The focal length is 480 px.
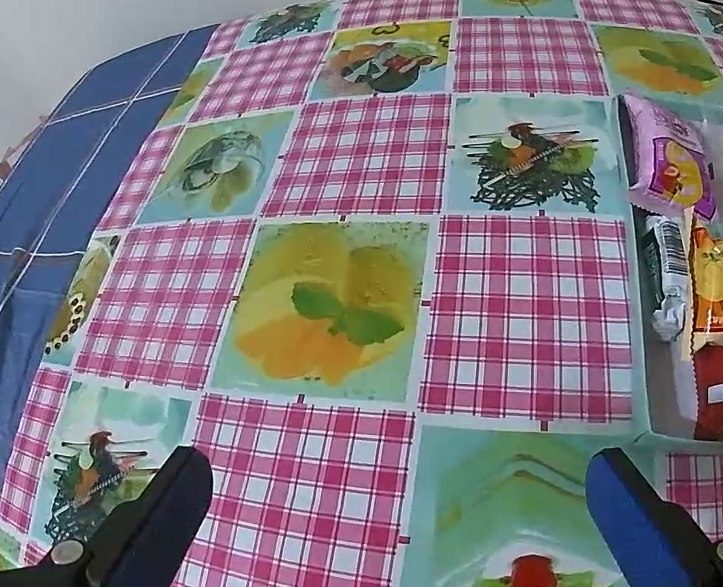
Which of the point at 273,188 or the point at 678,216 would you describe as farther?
the point at 273,188

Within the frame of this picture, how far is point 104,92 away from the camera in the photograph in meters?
0.537

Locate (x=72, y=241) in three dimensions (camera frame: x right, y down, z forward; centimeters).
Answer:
(-26.1, -4.9, 37.5)

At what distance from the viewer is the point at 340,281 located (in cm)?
27.7

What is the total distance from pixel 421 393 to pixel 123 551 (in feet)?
0.582

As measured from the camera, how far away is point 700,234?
6.70 inches

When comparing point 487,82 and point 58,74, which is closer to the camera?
point 487,82

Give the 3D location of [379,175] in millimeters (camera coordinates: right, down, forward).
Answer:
(11, -79, 316)

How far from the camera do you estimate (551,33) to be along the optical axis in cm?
36.0

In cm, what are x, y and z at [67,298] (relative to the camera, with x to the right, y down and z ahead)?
(-24.0, 0.1, 33.7)

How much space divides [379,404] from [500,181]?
0.526 ft

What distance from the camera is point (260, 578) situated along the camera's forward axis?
0.637 feet

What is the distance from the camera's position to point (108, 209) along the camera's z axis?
0.382 metres

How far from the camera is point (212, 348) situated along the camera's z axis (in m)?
0.275

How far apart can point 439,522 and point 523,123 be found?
0.875 feet

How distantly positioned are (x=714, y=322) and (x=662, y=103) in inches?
7.21

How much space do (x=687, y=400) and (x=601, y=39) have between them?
324 millimetres

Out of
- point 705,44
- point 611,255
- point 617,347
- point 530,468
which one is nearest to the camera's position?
point 530,468

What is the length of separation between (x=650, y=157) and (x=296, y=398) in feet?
0.770

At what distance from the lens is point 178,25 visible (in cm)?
56.2

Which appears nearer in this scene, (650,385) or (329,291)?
(650,385)

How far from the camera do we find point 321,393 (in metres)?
0.242

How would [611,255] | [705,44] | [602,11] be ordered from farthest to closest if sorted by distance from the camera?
[602,11] > [705,44] > [611,255]
